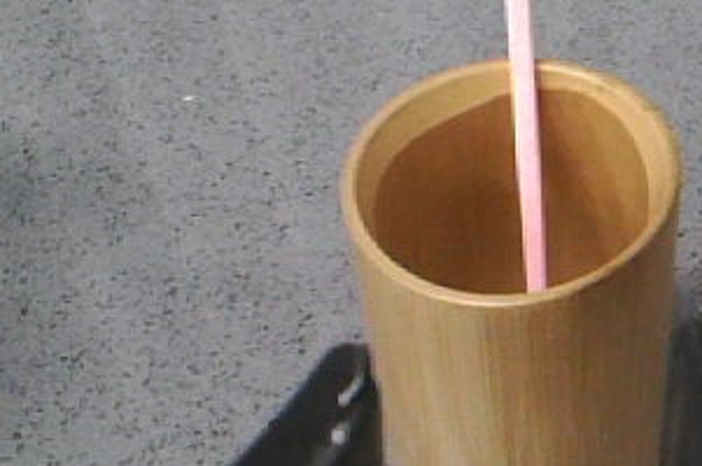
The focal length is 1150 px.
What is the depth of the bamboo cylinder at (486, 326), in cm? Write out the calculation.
Real size ≈ 7.2 cm
Endpoints: (367, 326), (670, 326)
Size in pixels = 670 - 367 = 303 px
Depth = focal length * real size / size in pixels = 1150 * 7.2 / 303 = 27.3 cm
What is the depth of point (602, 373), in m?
0.260
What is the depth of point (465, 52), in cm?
51.4
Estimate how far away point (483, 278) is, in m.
0.341
